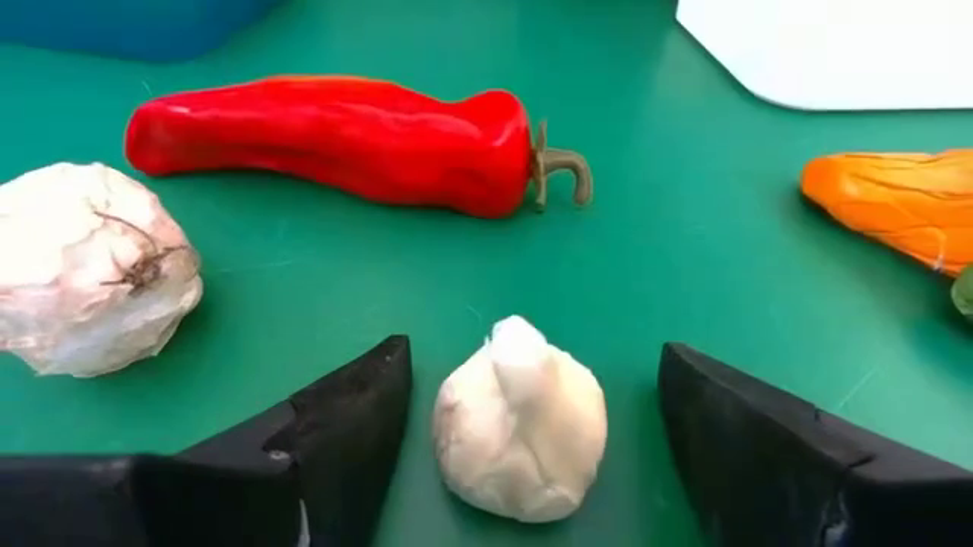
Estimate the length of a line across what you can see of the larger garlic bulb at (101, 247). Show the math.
Physical span ~ 4.3 cm
Endpoints: (101, 164), (101, 374)
Span in pixels = 374 - 164 = 210 px
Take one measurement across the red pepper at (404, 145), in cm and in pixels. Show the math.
Physical span ~ 13.6 cm
Endpoints: (130, 121), (585, 162)
Span in pixels = sqrt((585 - 130)**2 + (162 - 121)**2) = 457 px
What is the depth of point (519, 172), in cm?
13.4
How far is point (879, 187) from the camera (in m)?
0.144
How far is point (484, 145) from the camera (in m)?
0.128
